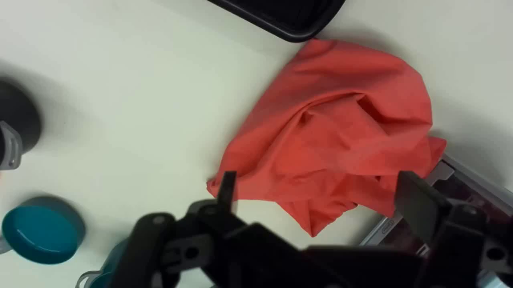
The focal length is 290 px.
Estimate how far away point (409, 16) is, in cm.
38.0
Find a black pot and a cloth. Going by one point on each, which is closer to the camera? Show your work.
Black pot: pixel (20, 120), depth ≈ 36.5 cm
Cloth: pixel (332, 134), depth ≈ 32.1 cm
Comparison: 32.1 < 36.5
Answer: cloth
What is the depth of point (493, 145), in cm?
45.9
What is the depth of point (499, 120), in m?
0.443
